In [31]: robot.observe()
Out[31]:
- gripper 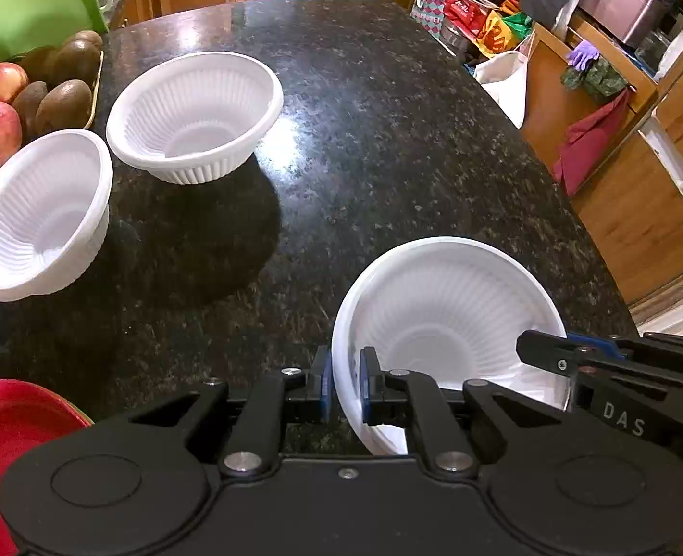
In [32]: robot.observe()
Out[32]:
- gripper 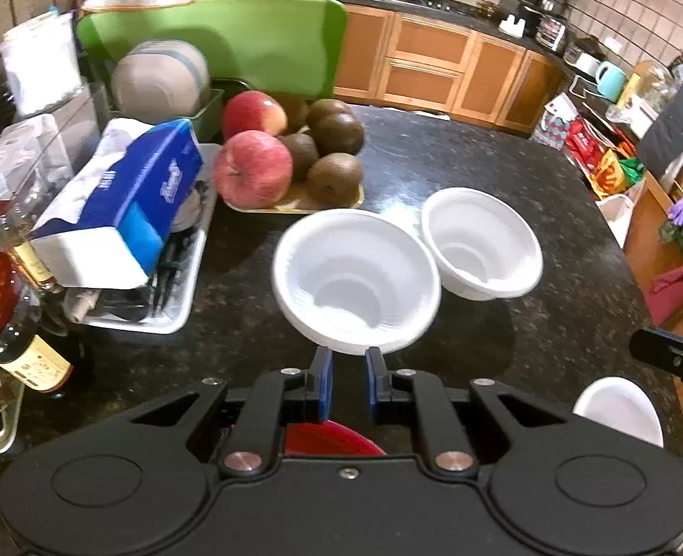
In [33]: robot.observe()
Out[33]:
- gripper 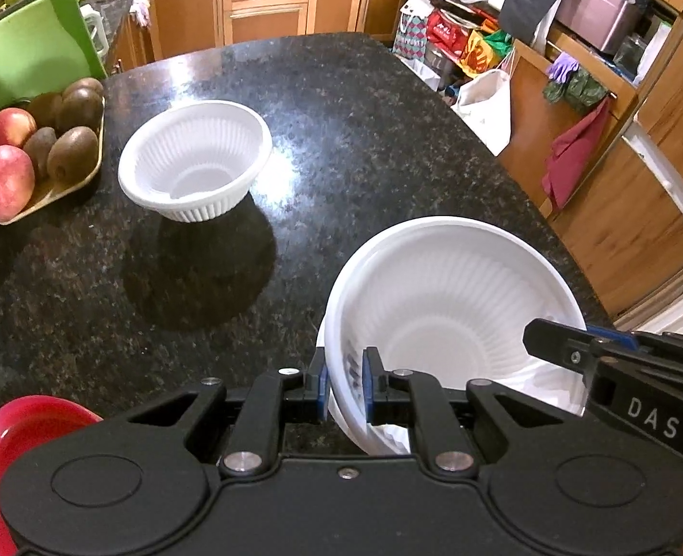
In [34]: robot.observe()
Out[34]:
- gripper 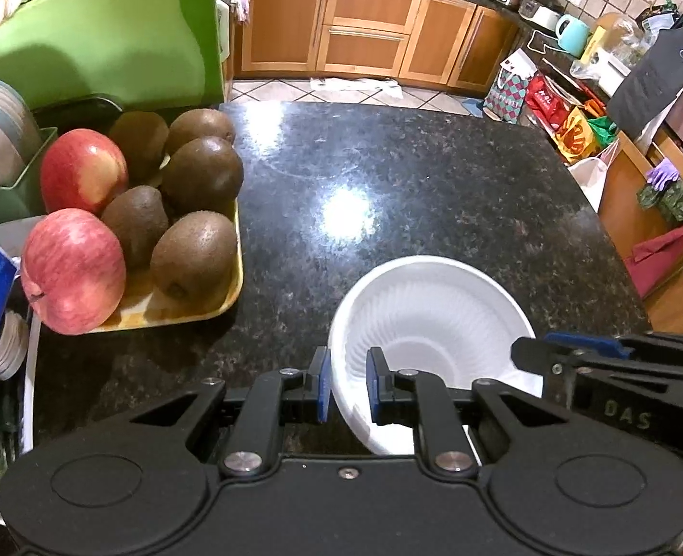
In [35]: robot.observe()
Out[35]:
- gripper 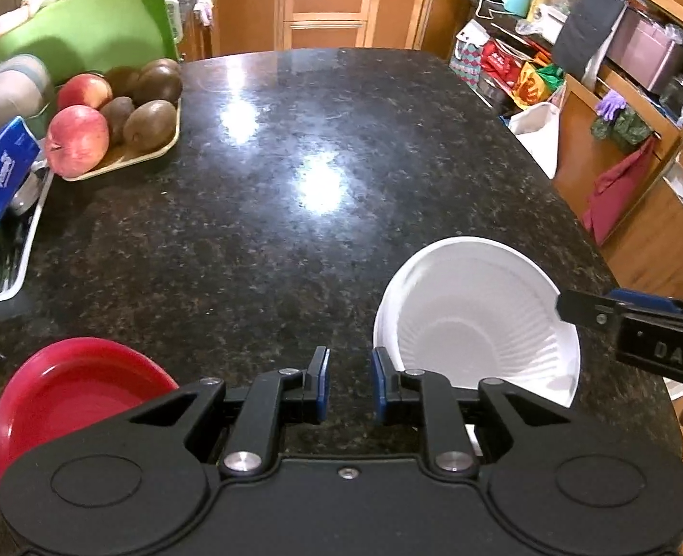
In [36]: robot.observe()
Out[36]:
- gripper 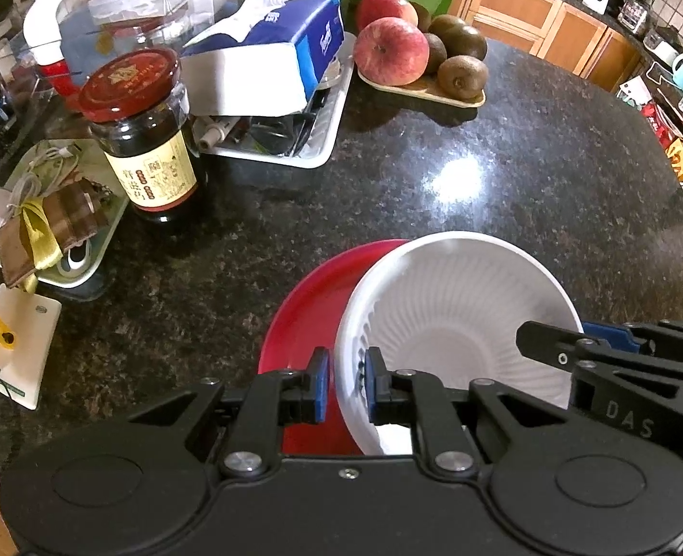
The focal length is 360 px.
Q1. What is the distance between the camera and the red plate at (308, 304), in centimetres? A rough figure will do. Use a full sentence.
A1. In camera coordinates, the red plate at (308, 304) has a depth of 23 centimetres.

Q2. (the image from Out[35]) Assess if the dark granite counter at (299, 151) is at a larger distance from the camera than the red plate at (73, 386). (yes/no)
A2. yes

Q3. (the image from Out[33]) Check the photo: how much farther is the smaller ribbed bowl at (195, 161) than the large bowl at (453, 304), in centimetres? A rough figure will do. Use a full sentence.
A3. From the camera, the smaller ribbed bowl at (195, 161) is more distant than the large bowl at (453, 304) by 12 centimetres.

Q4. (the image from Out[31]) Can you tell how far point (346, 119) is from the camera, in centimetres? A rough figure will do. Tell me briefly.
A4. From the lens, point (346, 119) is about 32 centimetres away.

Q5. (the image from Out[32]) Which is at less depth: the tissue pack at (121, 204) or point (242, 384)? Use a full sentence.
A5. Between the tissue pack at (121, 204) and point (242, 384), the lens is nearest to the tissue pack at (121, 204).

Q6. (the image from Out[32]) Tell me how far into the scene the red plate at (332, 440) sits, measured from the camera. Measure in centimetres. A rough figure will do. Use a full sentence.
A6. Along the camera's viewing axis, the red plate at (332, 440) is 24 centimetres out.

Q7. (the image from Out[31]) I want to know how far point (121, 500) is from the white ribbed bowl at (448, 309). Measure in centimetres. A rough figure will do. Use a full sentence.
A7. The actual distance between point (121, 500) and the white ribbed bowl at (448, 309) is close to 19 centimetres.

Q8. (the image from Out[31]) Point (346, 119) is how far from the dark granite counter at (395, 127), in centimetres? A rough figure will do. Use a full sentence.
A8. Point (346, 119) lies at a distance from the dark granite counter at (395, 127) of about 5 centimetres.

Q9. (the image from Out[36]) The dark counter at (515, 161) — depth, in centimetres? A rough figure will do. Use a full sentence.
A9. The dark counter at (515, 161) appears at a camera distance of 35 centimetres.

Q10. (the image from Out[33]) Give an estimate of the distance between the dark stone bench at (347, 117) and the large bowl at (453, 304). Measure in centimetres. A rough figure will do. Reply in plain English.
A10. Straight-line distance, the dark stone bench at (347, 117) to the large bowl at (453, 304): 30 centimetres.

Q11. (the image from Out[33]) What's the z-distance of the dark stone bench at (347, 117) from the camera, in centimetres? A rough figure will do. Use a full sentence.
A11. The dark stone bench at (347, 117) is at a depth of 40 centimetres.

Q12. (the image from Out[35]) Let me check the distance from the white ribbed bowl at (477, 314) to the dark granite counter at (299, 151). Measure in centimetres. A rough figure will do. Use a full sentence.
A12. The direct distance between the white ribbed bowl at (477, 314) and the dark granite counter at (299, 151) works out to 26 centimetres.

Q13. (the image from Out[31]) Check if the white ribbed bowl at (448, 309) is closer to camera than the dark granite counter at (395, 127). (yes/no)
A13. yes

